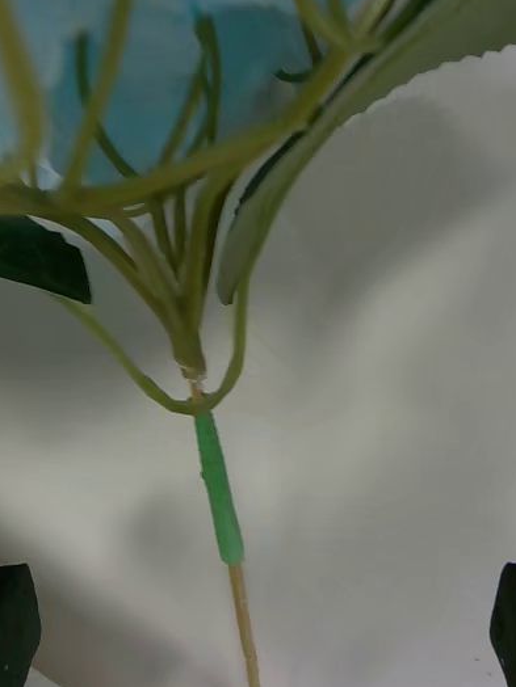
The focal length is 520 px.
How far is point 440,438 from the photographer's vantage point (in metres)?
0.149

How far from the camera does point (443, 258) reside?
5.52 inches

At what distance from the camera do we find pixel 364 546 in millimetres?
152

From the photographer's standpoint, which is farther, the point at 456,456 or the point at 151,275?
the point at 456,456

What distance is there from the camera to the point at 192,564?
149 millimetres

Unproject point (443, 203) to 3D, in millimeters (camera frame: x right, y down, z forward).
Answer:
(50, -38, 138)

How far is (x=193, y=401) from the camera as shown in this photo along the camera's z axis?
0.141m

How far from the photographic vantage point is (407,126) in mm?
134

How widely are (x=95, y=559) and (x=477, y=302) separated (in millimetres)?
129

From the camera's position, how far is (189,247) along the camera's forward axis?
128mm

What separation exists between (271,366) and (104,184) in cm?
6.3

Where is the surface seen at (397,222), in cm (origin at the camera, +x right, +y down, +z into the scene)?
(3.8, -3.3, 13.8)

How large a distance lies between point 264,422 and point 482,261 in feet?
0.248

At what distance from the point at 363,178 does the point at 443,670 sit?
0.151 metres

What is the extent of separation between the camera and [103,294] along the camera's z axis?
0.133m

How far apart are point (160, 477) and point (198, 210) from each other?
2.89 inches

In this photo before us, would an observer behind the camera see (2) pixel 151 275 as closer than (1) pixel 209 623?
Yes

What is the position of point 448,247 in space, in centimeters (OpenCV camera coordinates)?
(5.2, -2.7, 14.0)

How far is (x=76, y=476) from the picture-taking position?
0.467 feet

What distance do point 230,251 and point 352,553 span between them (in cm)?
9.5

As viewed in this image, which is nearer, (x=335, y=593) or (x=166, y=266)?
(x=166, y=266)
